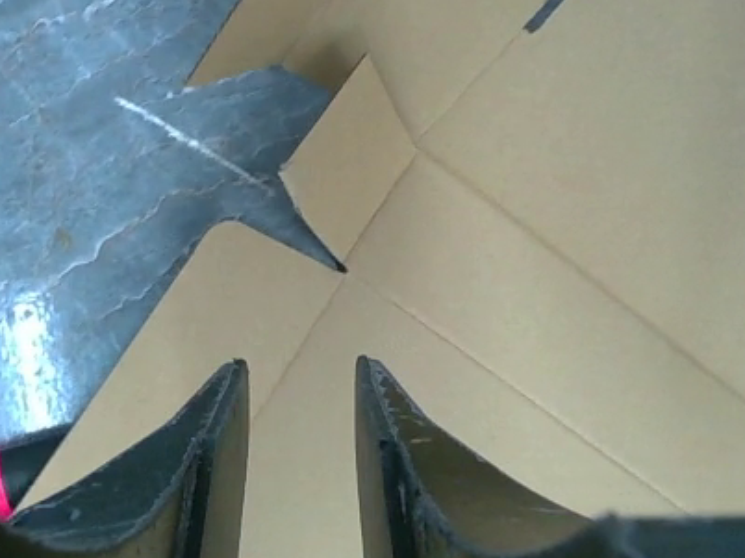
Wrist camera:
To drop the plain brown paper box at pixel column 605, row 221 out of the shot soonest, which way should the camera pan, right or left? Left.
Does the plain brown paper box at pixel column 605, row 221 appear somewhere other than left of the photo's centre? Yes.
